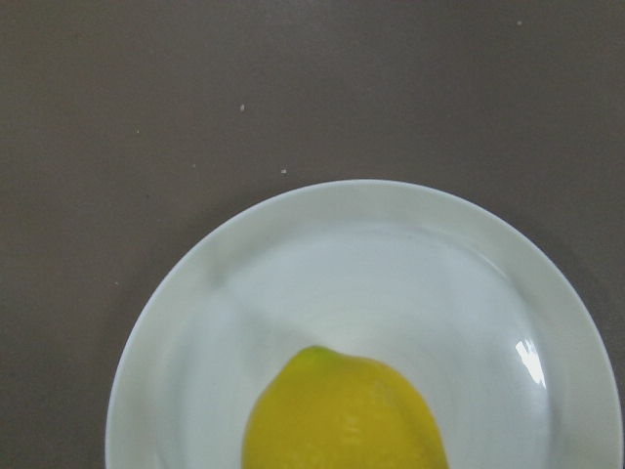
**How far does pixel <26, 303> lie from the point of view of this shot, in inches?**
7 in.

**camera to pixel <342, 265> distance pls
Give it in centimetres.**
18 cm.

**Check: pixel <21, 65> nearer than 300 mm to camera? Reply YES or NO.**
YES.

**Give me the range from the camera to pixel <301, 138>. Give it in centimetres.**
19 cm.

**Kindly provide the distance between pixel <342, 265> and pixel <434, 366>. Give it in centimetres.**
5 cm.

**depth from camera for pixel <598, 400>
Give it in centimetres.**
17 cm.

